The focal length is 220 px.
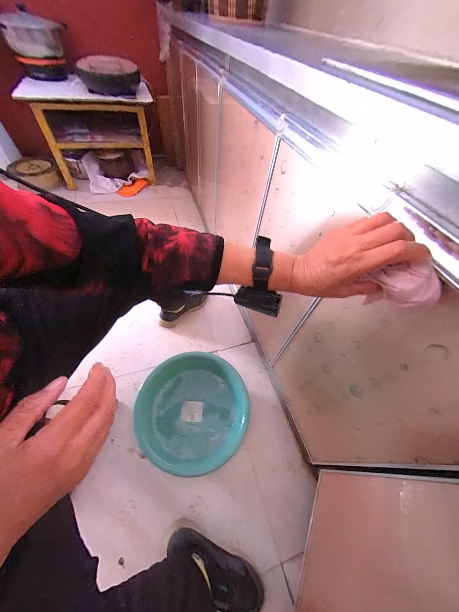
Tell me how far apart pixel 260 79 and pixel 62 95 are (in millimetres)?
1388

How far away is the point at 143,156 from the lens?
1.57m

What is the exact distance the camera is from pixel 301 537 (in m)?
0.58

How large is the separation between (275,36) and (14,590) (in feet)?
5.14

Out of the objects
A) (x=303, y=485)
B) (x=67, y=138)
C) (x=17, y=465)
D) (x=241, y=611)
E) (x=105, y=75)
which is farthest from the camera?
(x=67, y=138)

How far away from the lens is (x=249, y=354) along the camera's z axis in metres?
0.89

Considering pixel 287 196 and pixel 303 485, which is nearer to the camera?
pixel 287 196

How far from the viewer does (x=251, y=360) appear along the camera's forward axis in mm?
878

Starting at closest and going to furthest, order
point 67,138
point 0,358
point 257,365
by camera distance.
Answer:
point 0,358
point 257,365
point 67,138

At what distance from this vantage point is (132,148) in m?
1.53

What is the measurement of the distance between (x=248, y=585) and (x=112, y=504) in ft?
1.27

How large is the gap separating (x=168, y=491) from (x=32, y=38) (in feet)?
6.90

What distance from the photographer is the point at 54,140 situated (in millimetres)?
1326

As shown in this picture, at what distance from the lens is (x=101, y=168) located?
1548 mm

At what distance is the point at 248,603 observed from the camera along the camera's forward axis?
45.9 centimetres

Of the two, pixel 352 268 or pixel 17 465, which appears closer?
pixel 17 465

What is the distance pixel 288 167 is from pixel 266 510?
2.906 feet

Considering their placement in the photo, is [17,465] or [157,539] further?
[157,539]

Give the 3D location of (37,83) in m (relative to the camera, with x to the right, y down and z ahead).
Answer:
(-1.044, -1.211, 1.172)

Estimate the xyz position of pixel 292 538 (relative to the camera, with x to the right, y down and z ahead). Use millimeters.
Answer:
(172, 635, 580)

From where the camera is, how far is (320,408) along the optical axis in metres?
0.52

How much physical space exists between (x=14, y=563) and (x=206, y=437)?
464mm

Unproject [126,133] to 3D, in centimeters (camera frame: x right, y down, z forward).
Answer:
(-69.0, -115.5, 144.5)
